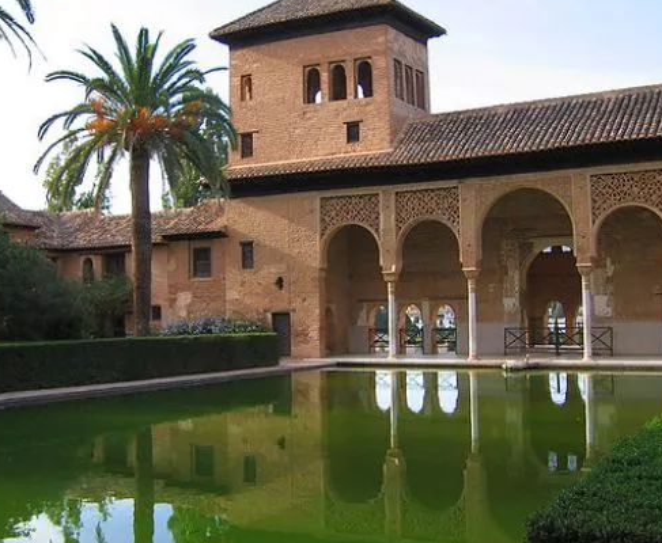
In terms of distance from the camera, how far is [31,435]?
1298 cm

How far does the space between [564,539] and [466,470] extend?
6.52 meters

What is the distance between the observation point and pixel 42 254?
88.8ft

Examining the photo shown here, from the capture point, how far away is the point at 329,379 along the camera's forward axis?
75.0 ft

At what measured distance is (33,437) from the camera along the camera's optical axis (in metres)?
12.7

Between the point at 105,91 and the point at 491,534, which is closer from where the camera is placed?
the point at 491,534

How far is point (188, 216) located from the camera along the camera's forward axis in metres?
33.3

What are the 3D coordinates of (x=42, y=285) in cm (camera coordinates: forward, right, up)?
(2638, -770, -39)

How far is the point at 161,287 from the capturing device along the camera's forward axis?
33.2m

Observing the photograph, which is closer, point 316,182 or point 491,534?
point 491,534

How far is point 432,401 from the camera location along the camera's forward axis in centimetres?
1755

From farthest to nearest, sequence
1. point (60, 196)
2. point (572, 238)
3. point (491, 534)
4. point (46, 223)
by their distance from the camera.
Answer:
point (46, 223), point (572, 238), point (60, 196), point (491, 534)

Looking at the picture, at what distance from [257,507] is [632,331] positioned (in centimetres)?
2163

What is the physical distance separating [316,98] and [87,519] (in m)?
24.7

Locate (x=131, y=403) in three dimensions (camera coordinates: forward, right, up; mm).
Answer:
(17416, -3496, -2318)

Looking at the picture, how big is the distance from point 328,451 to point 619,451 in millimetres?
6091

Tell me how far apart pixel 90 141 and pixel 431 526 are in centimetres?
1805

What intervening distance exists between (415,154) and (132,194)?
8.38 meters

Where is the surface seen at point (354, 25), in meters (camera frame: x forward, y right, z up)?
(29.92, 0.70, 7.43)

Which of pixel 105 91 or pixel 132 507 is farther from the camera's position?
pixel 105 91

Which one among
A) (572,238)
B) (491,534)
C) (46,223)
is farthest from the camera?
(46,223)

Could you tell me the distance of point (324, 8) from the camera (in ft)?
99.2

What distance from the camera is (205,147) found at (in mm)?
24592
